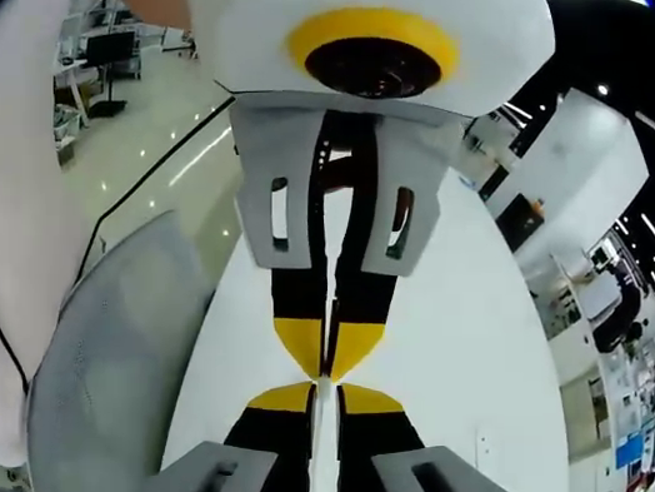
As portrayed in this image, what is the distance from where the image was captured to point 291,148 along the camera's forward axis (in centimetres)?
8.0

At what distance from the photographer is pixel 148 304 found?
28.2 centimetres

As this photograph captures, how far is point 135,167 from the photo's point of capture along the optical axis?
1.803 m

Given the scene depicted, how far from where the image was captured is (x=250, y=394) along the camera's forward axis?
319 millimetres

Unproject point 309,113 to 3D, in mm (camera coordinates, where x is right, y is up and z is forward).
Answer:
(-5, 40, 73)

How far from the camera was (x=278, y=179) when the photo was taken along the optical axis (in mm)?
88

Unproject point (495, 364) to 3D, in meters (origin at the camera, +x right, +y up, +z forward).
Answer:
(0.453, -0.313, 0.551)

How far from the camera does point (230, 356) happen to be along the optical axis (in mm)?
346

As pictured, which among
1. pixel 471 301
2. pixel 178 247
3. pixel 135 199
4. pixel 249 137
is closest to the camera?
pixel 249 137

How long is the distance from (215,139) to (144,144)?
2.698 ft

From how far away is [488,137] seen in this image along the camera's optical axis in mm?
4754

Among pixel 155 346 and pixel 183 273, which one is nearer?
pixel 155 346

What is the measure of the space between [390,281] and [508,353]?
78.0 centimetres

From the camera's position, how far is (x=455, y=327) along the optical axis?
58.4cm

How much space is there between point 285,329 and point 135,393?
29.6 cm

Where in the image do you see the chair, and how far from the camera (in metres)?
[110, 361], 0.208 metres

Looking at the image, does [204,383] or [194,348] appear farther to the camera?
[194,348]

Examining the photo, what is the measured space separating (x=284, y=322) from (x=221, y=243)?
5.890 feet
